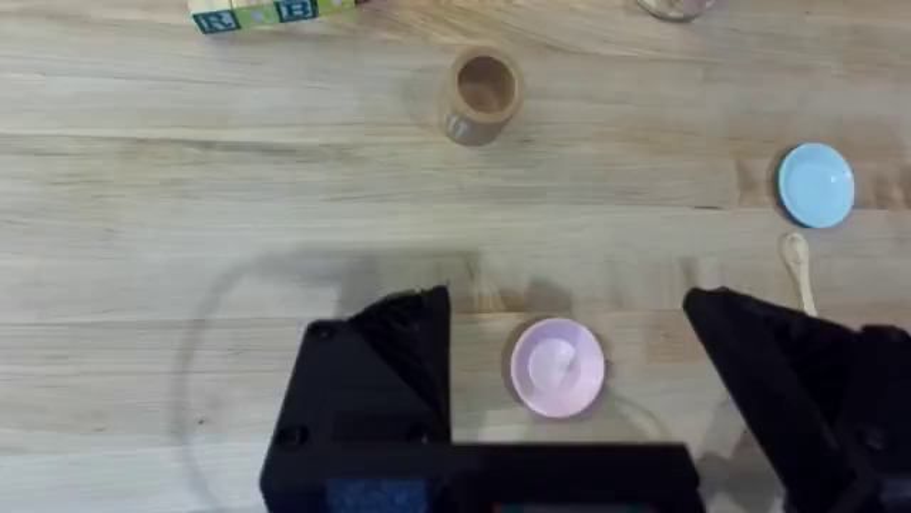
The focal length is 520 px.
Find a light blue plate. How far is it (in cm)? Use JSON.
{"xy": [816, 185], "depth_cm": 48.3}
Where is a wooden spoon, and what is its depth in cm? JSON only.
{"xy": [797, 264], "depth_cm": 47.7}
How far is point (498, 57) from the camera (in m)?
0.386
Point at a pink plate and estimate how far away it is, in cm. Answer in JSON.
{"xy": [560, 366], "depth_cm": 42.8}
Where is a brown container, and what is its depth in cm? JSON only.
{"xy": [484, 94], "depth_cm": 42.3}
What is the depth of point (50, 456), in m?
0.366
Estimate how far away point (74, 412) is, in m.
0.371
